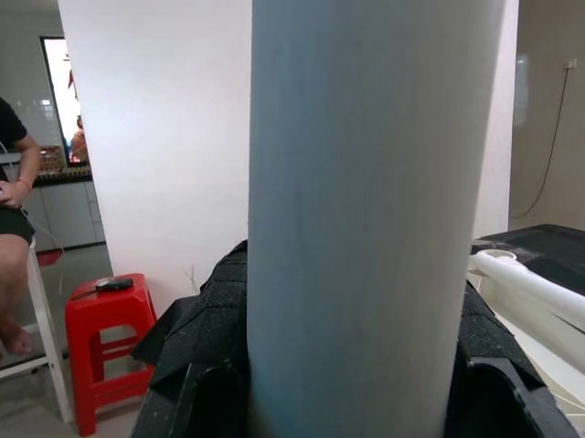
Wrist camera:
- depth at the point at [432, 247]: 5.9 cm
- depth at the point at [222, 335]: 6.1 cm
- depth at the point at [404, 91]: 5.3 cm
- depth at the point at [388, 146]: 5.4 cm
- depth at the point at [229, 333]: 6.1 cm
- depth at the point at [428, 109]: 5.4 cm
